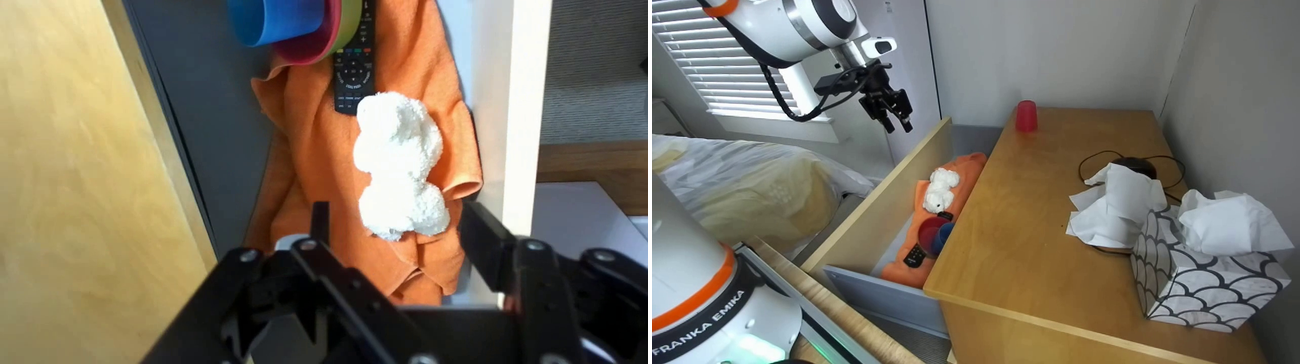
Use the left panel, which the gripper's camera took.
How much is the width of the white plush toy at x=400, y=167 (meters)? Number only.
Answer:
0.09
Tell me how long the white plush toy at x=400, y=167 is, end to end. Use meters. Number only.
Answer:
0.15
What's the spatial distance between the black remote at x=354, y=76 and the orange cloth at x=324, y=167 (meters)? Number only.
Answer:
0.11
